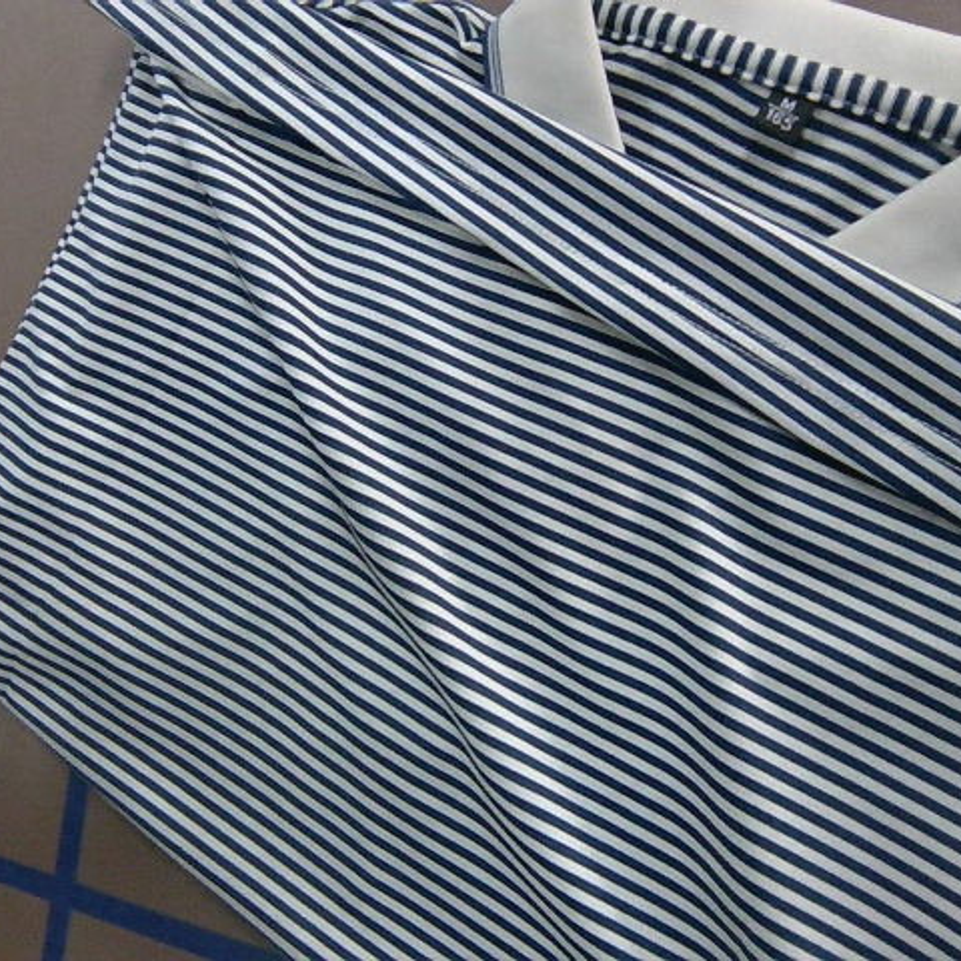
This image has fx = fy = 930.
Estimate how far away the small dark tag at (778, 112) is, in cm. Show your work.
Physical size ~ 1.6 cm
Edge pixels: (761, 104), (805, 126)
Size in the image = sqrt((805 - 761)**2 + (126 - 104)**2) = 49 px
Distance from the camera = focal length * physical size / size in the image = 930 * 1.6 / 49 = 30.4 cm
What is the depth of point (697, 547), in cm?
29.2
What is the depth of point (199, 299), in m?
0.355
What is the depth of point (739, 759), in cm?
28.2
